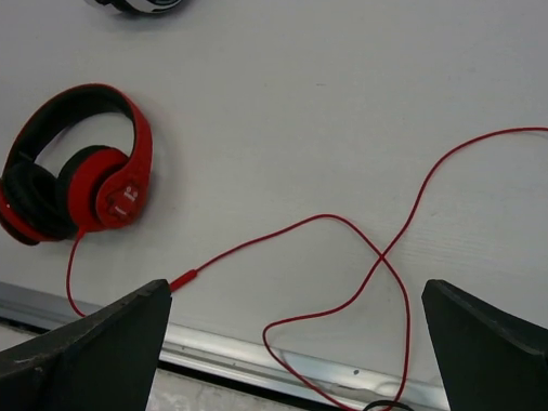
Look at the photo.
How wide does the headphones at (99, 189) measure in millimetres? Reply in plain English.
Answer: Around 147 mm, I'd say.
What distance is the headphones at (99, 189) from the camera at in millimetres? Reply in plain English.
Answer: I'd say 398 mm.
